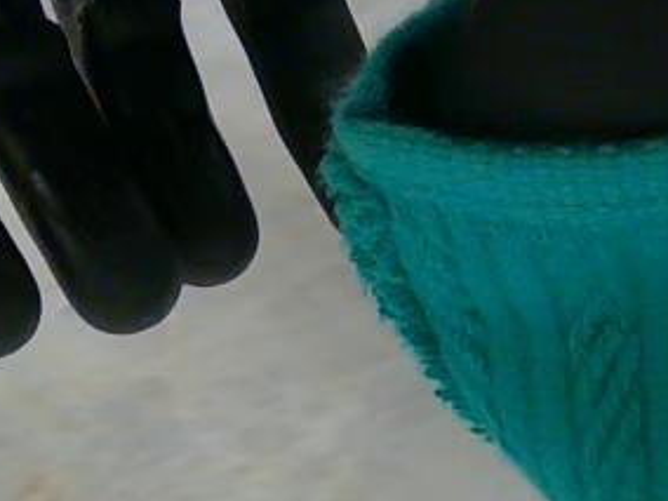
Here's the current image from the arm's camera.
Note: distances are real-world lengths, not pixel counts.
1. What's the straight distance from point column 314, row 478 over to point column 278, row 391?
6.8 cm.
2. Find out if point column 314, row 478 is farther than 200 cm from the camera
True or false?
False.
3. From this vantage point, how far off is point column 304, row 459?
66.3 cm.
4. Guess how far point column 278, row 391 is from the lens.
67.3 cm.
5. Can you estimate how far point column 304, row 459 is from point column 205, row 349?
10.8 cm.
